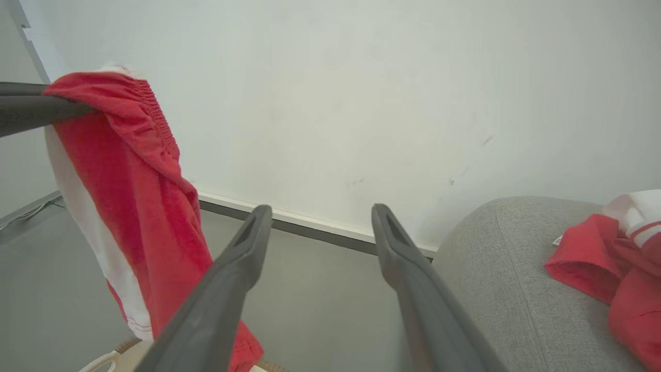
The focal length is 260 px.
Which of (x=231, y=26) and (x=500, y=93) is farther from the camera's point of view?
(x=231, y=26)

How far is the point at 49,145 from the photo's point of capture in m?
0.184

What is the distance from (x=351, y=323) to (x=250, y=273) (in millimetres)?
510

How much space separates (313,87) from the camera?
484mm

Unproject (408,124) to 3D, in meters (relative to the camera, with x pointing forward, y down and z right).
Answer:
(0.464, -0.150, 0.148)

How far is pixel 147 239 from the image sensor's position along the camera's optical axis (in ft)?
0.682

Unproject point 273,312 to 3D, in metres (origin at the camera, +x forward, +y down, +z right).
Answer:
(0.550, 0.237, -0.121)

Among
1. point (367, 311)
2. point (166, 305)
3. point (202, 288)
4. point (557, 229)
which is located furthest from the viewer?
point (367, 311)

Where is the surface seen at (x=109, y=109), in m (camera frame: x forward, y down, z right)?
(0.178, -0.070, -0.161)

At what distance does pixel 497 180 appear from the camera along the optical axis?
0.466m

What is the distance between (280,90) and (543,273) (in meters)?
0.508

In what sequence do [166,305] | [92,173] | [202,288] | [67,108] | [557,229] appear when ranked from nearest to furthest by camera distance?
[202,288]
[67,108]
[92,173]
[166,305]
[557,229]

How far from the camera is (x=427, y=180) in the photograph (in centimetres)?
51.0

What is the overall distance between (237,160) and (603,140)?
2.392ft

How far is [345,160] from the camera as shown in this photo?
0.546 m

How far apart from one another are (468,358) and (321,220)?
614 millimetres

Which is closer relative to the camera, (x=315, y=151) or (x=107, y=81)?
(x=107, y=81)

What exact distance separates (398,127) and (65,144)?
45.4 centimetres

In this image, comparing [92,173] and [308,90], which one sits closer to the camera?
[92,173]

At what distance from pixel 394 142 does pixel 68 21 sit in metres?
0.851

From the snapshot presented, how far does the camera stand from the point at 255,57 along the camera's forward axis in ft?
1.599

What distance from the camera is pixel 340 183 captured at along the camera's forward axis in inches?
22.89

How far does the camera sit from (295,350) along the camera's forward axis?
48.7 cm
